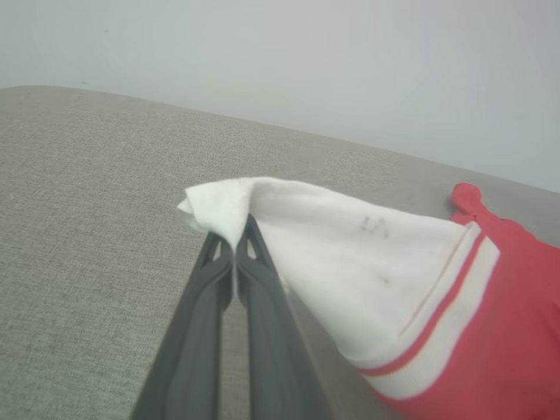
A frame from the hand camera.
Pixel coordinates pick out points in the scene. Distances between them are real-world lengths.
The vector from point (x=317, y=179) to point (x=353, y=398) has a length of 20.5 cm.
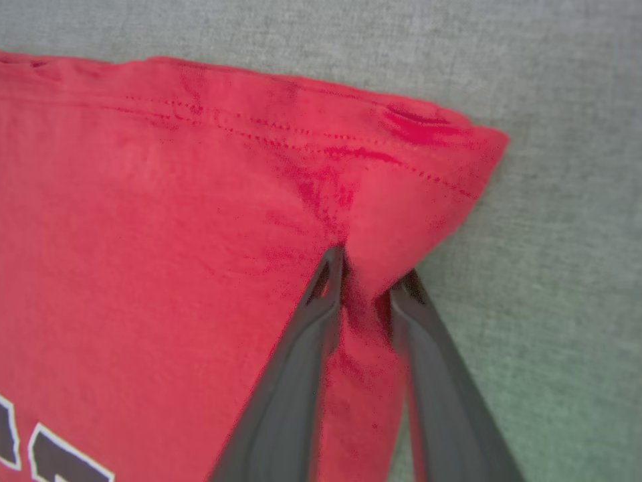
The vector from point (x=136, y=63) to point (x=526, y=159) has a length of 13.9 cm.
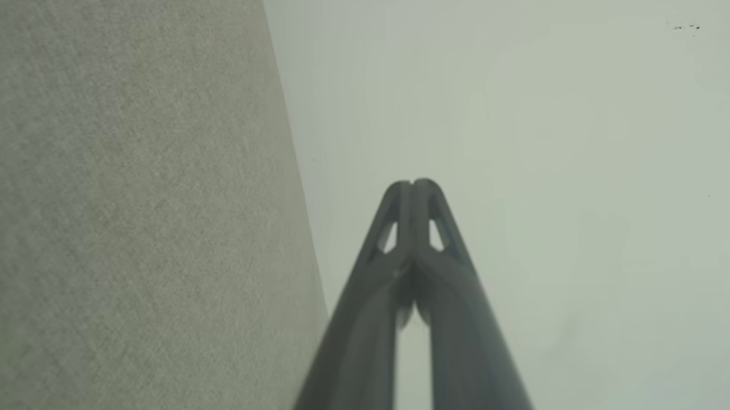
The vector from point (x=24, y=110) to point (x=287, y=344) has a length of 31.0 cm.
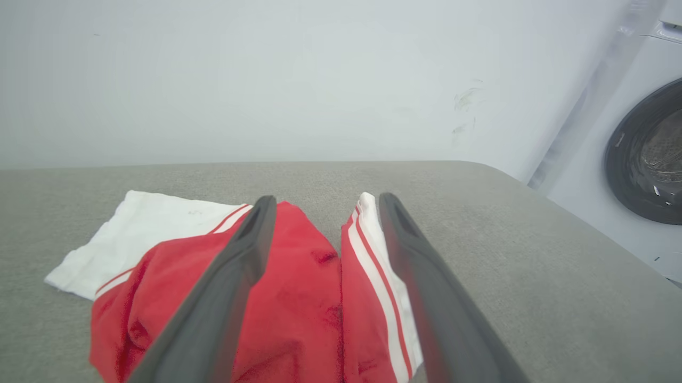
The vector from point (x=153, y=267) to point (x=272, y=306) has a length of 8.8 cm.
